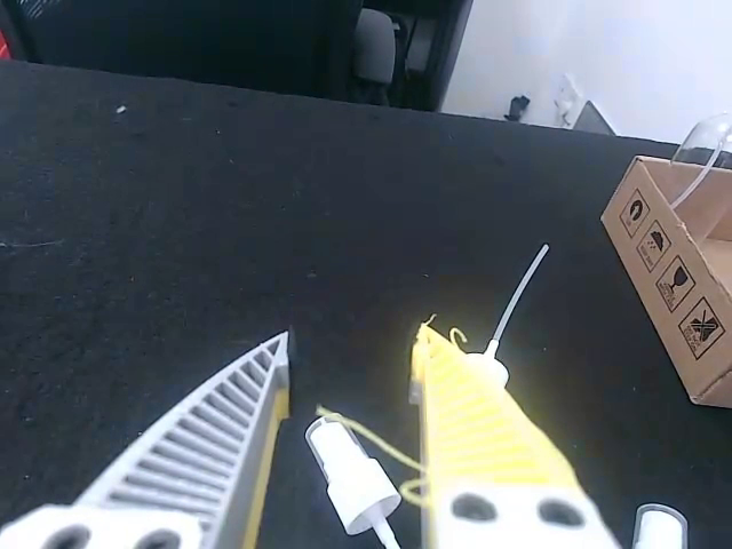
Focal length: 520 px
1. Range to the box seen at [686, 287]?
About 30.4 centimetres.
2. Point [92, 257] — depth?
About 30.5 centimetres.
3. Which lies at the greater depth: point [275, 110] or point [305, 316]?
Point [275, 110].
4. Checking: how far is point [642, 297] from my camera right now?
About 34.6 centimetres.
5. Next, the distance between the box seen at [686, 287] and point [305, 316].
About 22.1 centimetres.
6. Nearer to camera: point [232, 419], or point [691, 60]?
Point [232, 419].
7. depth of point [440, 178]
About 42.1 centimetres.
